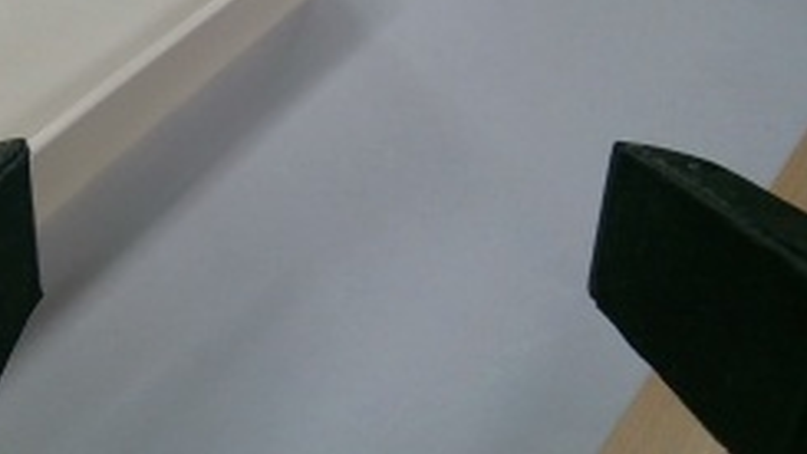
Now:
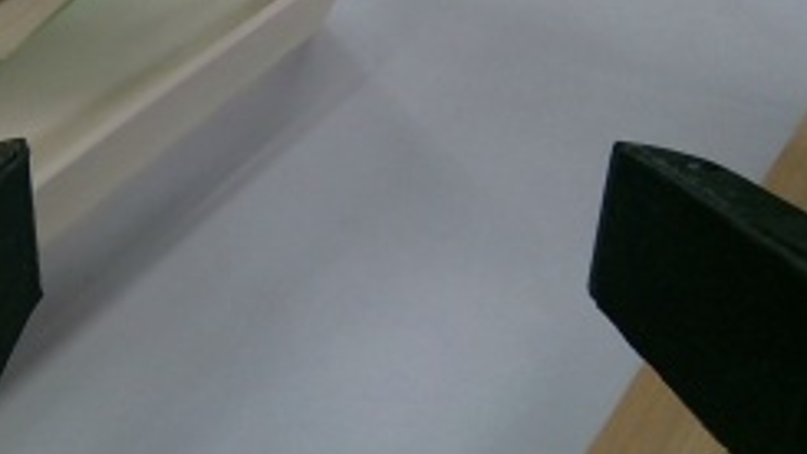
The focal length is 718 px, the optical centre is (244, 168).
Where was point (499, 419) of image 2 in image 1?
[519, 398]
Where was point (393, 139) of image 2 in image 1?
[403, 101]
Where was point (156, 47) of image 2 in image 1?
[147, 13]
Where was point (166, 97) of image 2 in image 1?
[149, 70]
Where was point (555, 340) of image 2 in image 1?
[579, 311]
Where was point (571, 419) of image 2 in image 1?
[597, 395]
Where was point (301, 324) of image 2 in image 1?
[307, 303]
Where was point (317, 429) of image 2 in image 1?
[326, 414]
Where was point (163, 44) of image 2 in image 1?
[154, 9]
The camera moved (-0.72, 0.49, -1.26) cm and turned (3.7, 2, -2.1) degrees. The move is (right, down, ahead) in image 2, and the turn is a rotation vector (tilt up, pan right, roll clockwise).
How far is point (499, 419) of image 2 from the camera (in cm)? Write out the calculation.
Same point in image 1: (519, 398)
Lens distortion: small
Without the rotation = (519, 398) rotated by (-3.7, -2, 2.1) degrees = (487, 457)
Shift in y = 457 - 419 = 38 px
Pixels from centre = 457 - 168 = 289 px
Depth = (focal length * move down - pixels from centre * move ahead) / shift = (718 * 0.49 - 289 * (-1.26)) / 38 = (351.82 - (-364.14)) / 38 = 715.96 / 38 = 18.8 cm
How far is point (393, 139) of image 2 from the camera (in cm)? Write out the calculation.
Same point in image 1: (403, 101)
Lens distortion: small
Without the rotation = (403, 101) rotated by (-3.7, -2, 2.1) degrees = (378, 153)
Shift in x = 378 - 393 = -15 px
Pixels from centre = 378 - 244 = 134 px
Depth = (focal length * move right - pixels from centre * move ahead) / shift = (718 * (-0.72) - 134 * (-1.26)) / (-15) = (-516.96 - (-168.84)) / (-15) = -348.12 / (-15) = 23.2 cm
